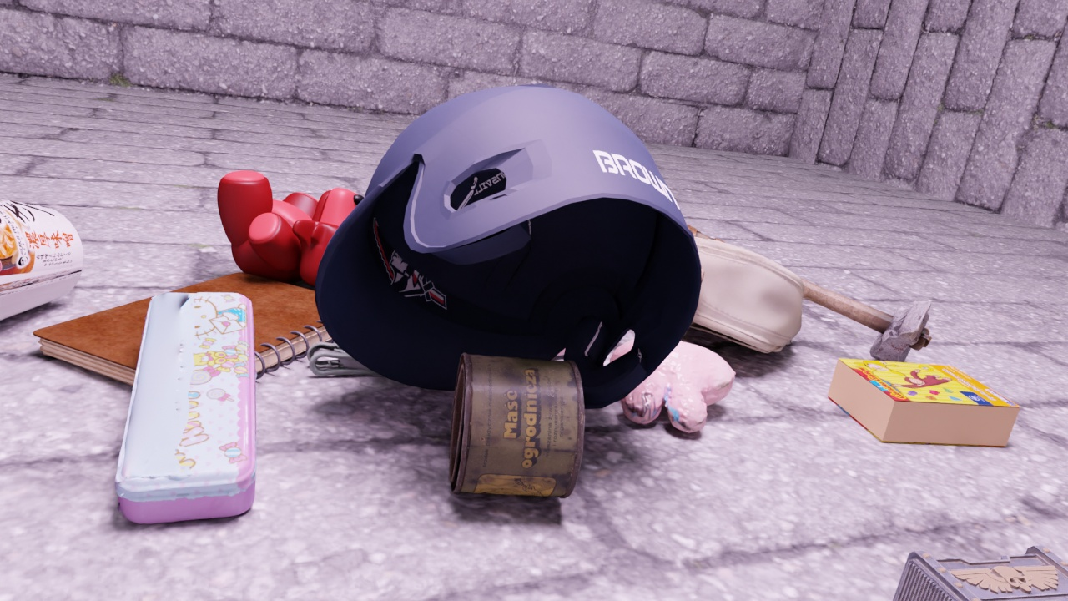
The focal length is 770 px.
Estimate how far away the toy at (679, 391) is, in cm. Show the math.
Edges: (608, 360), (724, 360)
Real size parallel to the image plane ≈ 9.9 cm
Size in the image = 724 − 608 = 116 px
Depth = focal length × real size / size in the image = 770 × 9.9 / 116 = 65.7 cm
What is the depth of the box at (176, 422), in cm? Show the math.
Edges: (185, 293), (185, 520)
Real size parallel to the image plane ≈ 15.0 cm
Size in the image = 520 − 293 = 227 px
Depth = focal length × real size / size in the image = 770 × 15.0 / 227 = 50.9 cm
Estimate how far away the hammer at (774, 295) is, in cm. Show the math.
Edges: (694, 236), (896, 318)
Real size parallel to the image plane ≈ 24.4 cm
Size in the image = √((896 − 694)² + (318 − 236)²) = 218 px
Depth = focal length × real size / size in the image = 770 × 24.4 / 218 = 86.2 cm
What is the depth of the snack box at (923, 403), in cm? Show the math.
Edges: (829, 398), (1019, 409)
Real size parallel to the image plane ≈ 17.5 cm
Size in the image = √((1019 − 829)² + (409 − 398)²) = 190 px
Depth = focal length × real size / size in the image = 770 × 17.5 / 190 = 70.9 cm
